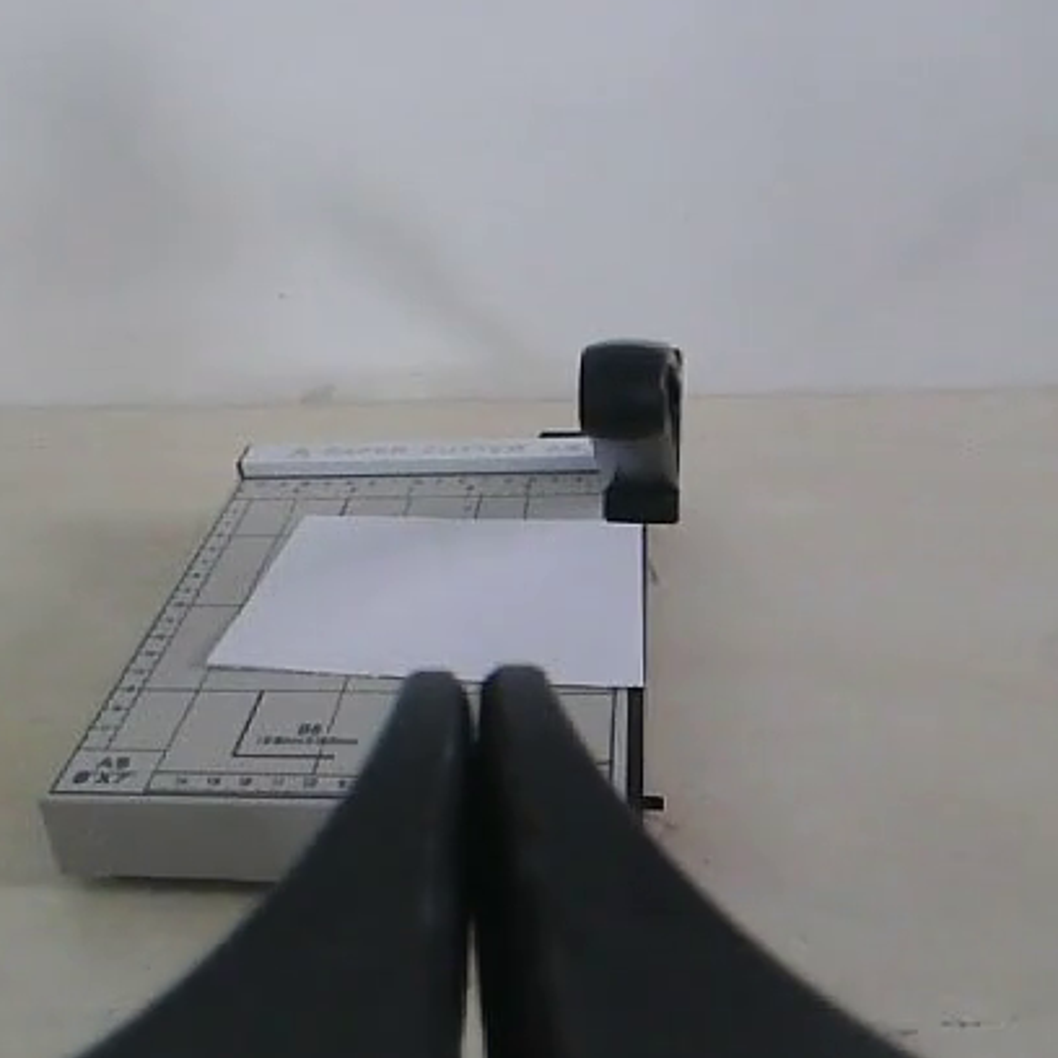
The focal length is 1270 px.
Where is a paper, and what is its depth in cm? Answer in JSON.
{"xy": [364, 595], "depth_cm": 47.0}
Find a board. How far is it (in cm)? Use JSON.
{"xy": [203, 771], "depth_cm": 39.1}
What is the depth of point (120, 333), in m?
0.728
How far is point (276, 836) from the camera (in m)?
0.380
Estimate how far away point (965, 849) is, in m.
0.386
